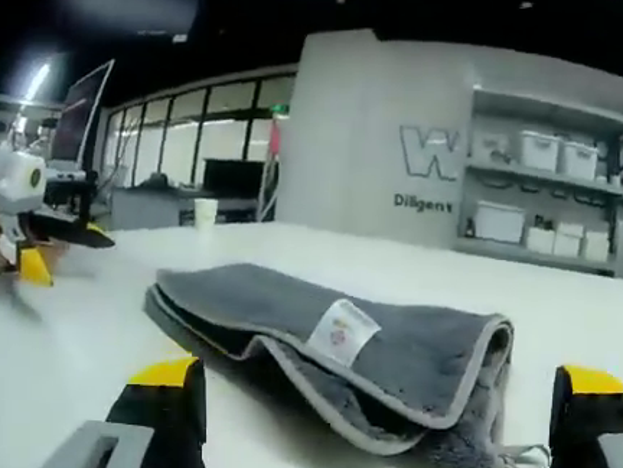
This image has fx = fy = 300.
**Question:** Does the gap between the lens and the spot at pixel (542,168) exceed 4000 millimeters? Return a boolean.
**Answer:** false

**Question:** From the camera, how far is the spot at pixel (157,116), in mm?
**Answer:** 4897 millimeters

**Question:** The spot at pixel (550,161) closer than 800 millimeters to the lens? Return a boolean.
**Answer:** false

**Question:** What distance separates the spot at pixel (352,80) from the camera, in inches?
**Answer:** 106.4 inches

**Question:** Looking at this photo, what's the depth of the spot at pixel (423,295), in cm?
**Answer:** 45.4 centimeters

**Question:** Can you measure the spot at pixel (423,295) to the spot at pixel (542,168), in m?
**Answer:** 1.846 meters

